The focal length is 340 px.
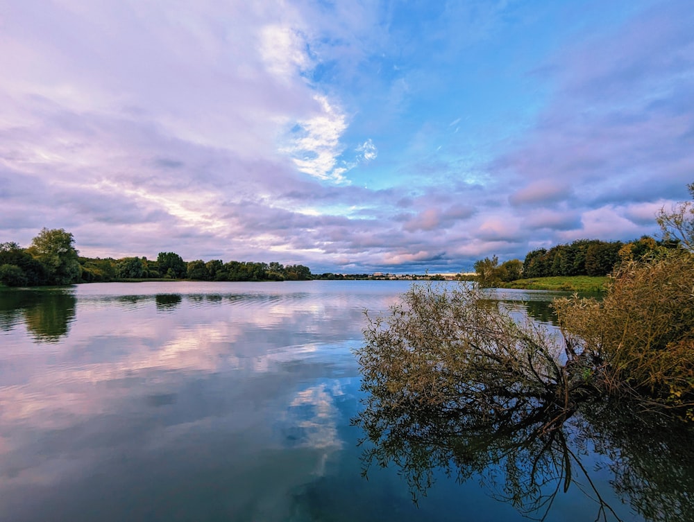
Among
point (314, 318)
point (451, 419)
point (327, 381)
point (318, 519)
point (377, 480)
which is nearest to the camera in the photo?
point (318, 519)

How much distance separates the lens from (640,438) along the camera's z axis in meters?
9.01

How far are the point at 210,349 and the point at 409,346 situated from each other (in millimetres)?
13195

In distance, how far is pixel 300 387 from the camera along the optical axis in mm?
12938

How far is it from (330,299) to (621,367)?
51.7 meters

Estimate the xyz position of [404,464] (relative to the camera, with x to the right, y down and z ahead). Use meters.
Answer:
(1.34, 4.79, 7.88)

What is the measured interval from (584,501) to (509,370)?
3.59 metres

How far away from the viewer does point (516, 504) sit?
21.8ft

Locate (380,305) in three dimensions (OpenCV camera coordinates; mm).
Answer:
(4619, 6095, 46094)

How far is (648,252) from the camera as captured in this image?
1047 centimetres

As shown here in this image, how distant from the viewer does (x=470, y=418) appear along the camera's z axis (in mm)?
9953

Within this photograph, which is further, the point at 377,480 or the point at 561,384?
the point at 561,384

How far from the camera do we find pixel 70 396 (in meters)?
11.6

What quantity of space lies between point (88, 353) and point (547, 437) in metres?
20.7

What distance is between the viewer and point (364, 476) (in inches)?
290

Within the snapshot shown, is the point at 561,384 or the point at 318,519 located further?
the point at 561,384

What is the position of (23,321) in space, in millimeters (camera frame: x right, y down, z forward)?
(-26945, 5036, 28016)

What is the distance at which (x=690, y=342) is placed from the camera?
8.42 meters

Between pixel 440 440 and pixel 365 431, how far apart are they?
2034 millimetres

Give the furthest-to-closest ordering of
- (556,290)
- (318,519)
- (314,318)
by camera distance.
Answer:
1. (556,290)
2. (314,318)
3. (318,519)

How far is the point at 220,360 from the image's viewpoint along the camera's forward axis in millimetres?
16906

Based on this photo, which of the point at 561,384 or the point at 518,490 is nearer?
the point at 518,490

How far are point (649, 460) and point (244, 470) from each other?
9.44 meters
